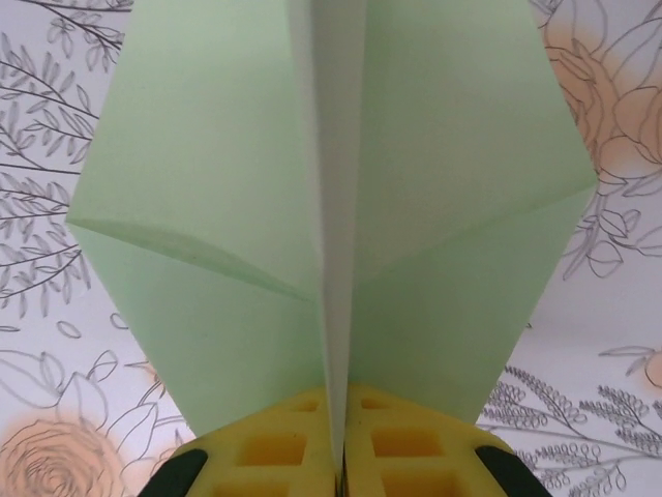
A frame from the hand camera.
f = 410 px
The camera's distance to the paper plane near (207, 155) comes out to 77 mm.
The additional distance from the camera to the spot at (574, 291), beyond the spot at (510, 309), is 26 mm.
Relative to the camera, the spot at (558, 106) sits at a depth of 83 mm.
The distance of the paper plane near (207, 155) from the spot at (558, 106) is about 72 mm.
Relative to the camera, the spot at (203, 129) sits at a depth of 78 mm.
In this image, the depth of the spot at (254, 155) is roughly 76 mm.
The scene depth at the spot at (459, 372) is 88 mm.
